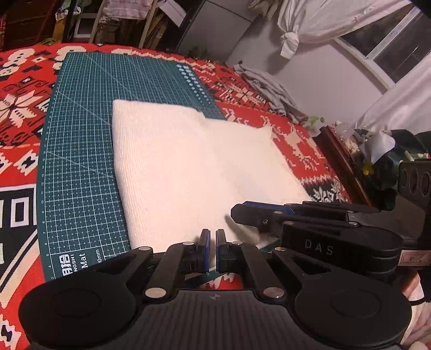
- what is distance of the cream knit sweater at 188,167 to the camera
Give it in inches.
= 8.4
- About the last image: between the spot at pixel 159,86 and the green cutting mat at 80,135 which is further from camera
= spot at pixel 159,86
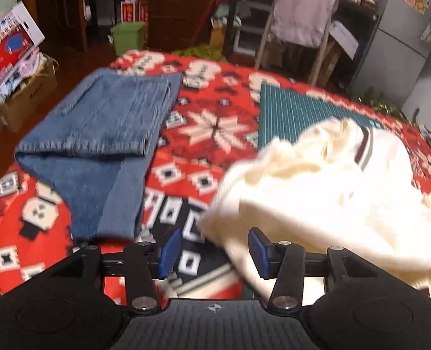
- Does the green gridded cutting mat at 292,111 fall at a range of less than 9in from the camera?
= No.
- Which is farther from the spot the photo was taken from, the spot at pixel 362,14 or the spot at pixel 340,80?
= spot at pixel 340,80
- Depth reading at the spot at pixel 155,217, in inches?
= 9.2
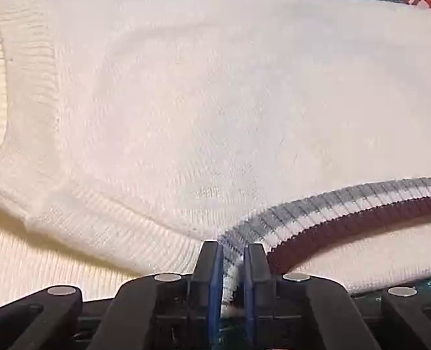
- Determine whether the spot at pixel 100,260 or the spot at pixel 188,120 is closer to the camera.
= spot at pixel 100,260
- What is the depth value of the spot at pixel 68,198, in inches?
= 6.6
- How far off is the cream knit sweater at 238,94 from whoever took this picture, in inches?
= 8.9
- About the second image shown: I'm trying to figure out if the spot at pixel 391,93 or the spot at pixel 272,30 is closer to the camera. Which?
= spot at pixel 272,30
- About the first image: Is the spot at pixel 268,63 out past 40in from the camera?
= Yes.
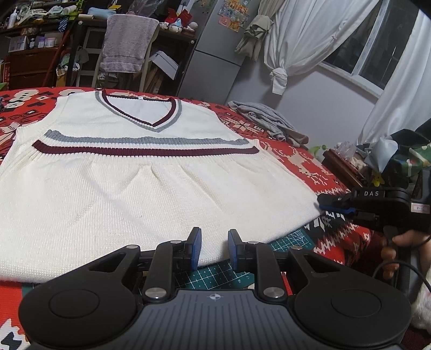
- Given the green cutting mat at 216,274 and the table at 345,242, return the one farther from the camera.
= table
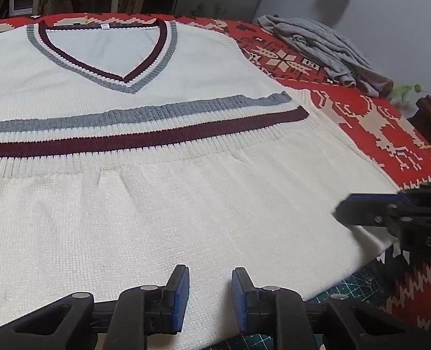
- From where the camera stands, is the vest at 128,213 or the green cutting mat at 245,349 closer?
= green cutting mat
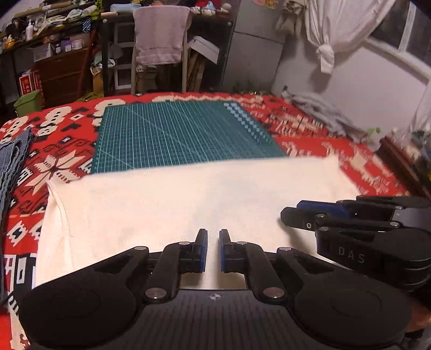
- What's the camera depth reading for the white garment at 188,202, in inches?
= 7.8
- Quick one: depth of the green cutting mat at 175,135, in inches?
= 12.0
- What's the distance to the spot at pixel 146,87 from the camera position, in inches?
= 57.0
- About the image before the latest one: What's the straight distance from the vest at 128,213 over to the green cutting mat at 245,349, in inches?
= 4.0
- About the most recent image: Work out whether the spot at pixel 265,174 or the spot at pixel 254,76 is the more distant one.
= spot at pixel 254,76
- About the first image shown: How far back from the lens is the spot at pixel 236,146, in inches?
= 11.5
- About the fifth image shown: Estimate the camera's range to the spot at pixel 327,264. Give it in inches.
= 7.8
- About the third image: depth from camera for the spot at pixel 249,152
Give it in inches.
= 8.1
